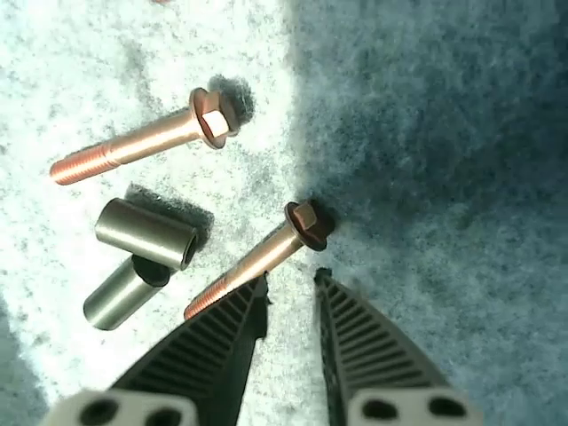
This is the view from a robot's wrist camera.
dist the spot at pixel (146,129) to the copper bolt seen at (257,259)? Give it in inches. Looks like 2.4 inches.
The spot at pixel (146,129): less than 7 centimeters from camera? No
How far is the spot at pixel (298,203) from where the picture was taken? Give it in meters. It's 0.145 meters away.
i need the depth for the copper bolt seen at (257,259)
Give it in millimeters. 148 millimeters from the camera.
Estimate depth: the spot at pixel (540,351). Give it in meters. That's 0.156 meters.
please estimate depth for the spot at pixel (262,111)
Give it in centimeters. Approximately 13.6 centimeters.
